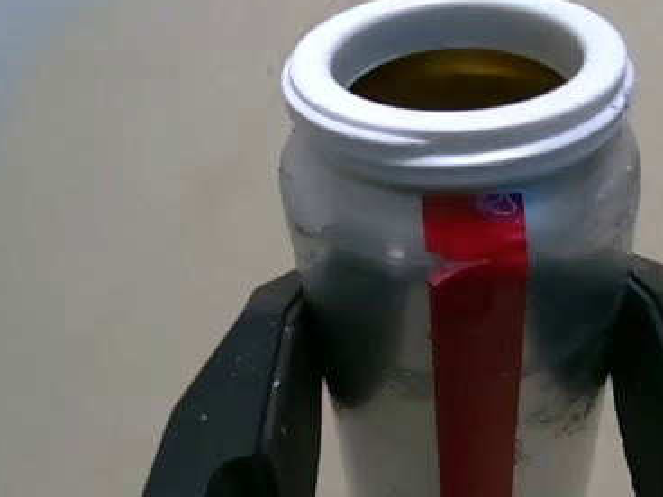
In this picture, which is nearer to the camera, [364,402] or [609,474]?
[364,402]

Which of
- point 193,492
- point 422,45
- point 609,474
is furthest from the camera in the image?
point 609,474

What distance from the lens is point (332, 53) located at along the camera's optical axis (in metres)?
0.097

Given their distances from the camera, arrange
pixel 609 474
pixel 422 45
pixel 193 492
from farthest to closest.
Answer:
1. pixel 609 474
2. pixel 422 45
3. pixel 193 492

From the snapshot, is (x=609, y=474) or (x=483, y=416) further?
(x=609, y=474)

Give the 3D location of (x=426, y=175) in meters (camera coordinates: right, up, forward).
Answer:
(0.011, 0.008, 0.080)

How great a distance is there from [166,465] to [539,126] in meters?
0.055

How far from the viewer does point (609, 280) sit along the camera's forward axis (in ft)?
0.301

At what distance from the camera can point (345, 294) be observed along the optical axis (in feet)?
0.303

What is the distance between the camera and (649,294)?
9.6 cm

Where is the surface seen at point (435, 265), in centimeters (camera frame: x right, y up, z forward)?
(1.2, -0.2, 8.3)

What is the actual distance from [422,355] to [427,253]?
0.016 m

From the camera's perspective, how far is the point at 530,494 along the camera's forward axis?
0.107 m

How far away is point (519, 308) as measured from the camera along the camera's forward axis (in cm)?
8.6

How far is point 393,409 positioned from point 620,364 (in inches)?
1.38

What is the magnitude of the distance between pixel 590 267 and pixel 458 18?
0.135ft

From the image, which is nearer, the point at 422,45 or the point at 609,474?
the point at 422,45

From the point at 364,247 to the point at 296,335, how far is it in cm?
1.9

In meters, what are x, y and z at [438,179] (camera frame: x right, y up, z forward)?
(0.012, 0.008, 0.080)

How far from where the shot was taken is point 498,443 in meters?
0.099

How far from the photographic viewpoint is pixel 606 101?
3.11 inches

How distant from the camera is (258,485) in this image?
0.080m

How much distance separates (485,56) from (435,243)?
0.116 ft
